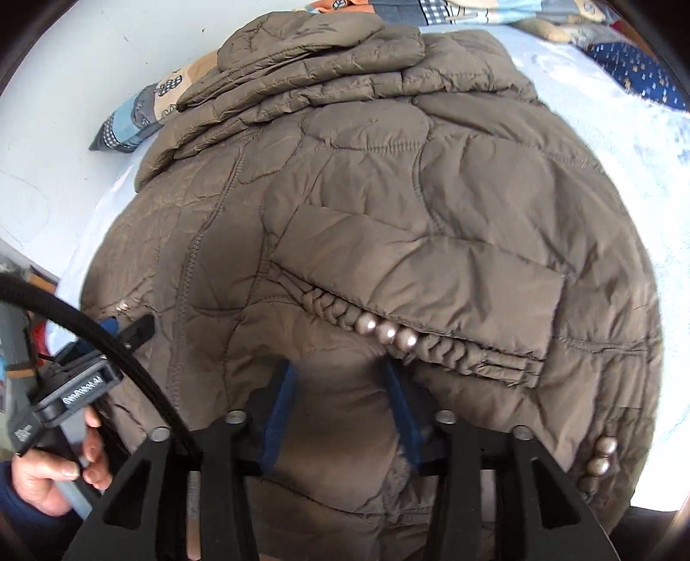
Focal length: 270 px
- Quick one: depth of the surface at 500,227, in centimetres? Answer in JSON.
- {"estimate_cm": 9.4}
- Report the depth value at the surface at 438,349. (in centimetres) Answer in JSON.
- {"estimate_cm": 9.6}
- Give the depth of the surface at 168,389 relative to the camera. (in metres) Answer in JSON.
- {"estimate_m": 0.134}
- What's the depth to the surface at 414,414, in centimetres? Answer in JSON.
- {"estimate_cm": 7.5}
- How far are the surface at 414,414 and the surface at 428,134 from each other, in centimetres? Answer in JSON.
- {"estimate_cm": 14.2}
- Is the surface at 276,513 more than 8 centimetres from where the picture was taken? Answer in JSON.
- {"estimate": true}
